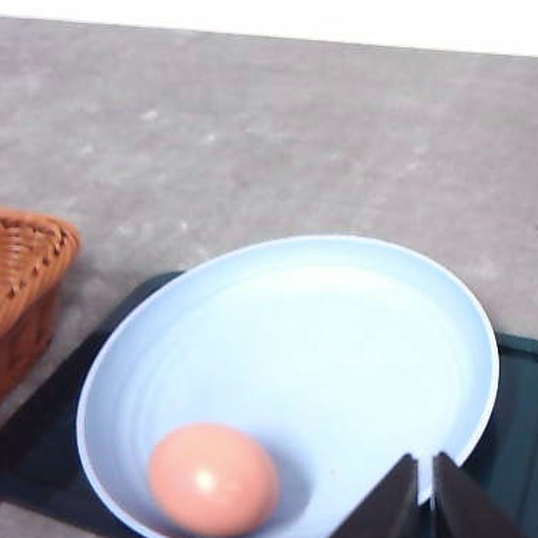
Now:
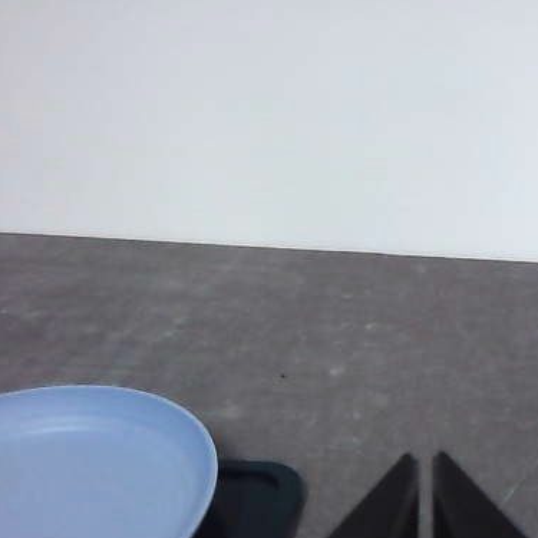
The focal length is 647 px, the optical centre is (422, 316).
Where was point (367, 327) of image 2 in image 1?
out of view
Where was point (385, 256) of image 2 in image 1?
out of view
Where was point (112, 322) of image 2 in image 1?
[354, 149]
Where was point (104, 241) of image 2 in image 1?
[331, 45]
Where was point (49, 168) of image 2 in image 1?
out of view
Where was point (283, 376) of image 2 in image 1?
out of view
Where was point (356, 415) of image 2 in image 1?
out of view
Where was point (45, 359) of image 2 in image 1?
[296, 191]
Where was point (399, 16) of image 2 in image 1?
out of view
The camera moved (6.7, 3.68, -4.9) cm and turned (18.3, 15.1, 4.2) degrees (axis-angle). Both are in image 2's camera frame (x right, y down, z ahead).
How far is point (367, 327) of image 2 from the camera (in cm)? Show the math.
In image 1: out of view, so can't triangulate
Depth ≈ 57.2 cm
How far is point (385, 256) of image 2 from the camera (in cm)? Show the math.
In image 1: out of view, so can't triangulate
Depth ≈ 74.5 cm
